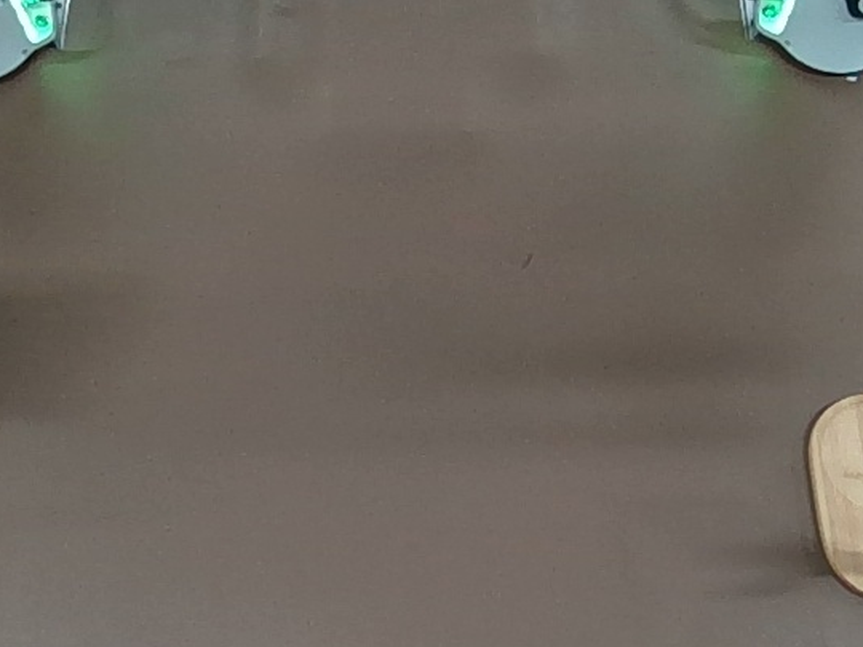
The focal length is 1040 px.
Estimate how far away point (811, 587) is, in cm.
106.1
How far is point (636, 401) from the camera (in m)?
1.136
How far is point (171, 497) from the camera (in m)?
1.115
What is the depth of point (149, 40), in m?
1.322
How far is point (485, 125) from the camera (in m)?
1.253
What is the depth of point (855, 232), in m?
1.204
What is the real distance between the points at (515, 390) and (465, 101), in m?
0.374
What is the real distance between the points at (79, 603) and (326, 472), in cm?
28.8
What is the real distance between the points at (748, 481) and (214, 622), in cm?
57.6
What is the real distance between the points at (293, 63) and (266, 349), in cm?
37.9
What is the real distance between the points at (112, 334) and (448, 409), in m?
0.390
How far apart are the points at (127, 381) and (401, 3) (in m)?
0.591
